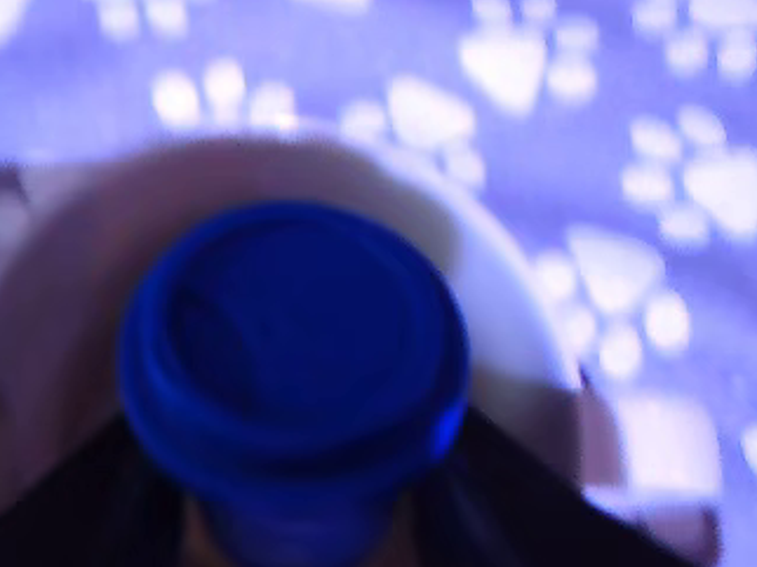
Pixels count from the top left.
> Can you tell how far the bright blue capsule located at (295,363) is from the camera?
A) 9.3 cm
B) 97.2 cm
C) 44.4 cm
D) 20.3 cm
A) 9.3 cm
> Ignore everything else; how wide is the bright blue capsule located at (295,363)?
A) 1.4 cm
B) 0.7 cm
C) 3.0 cm
D) 6.5 cm
C) 3.0 cm
